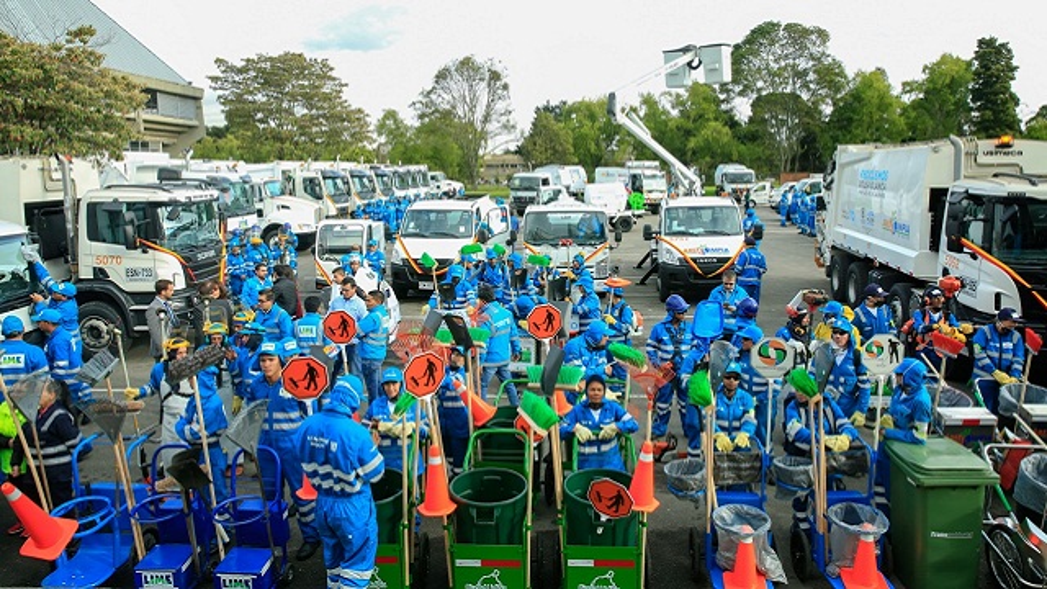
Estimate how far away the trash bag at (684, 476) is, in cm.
591.4
